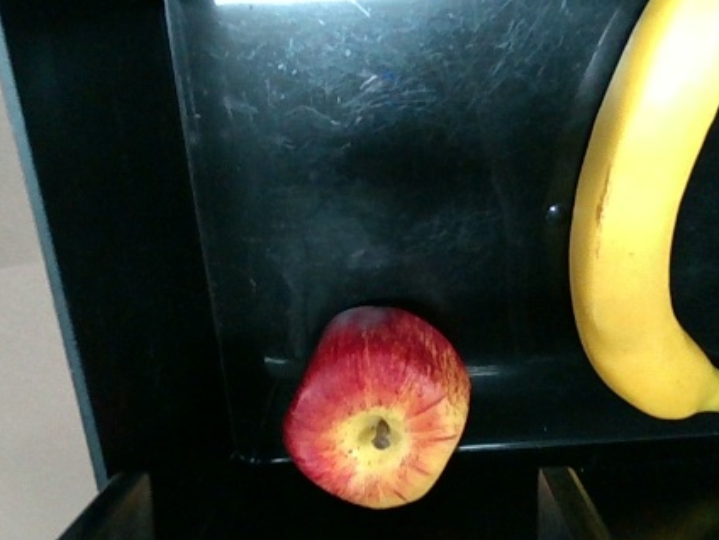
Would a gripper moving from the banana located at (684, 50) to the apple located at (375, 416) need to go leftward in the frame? Yes.
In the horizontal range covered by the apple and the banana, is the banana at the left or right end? Right.
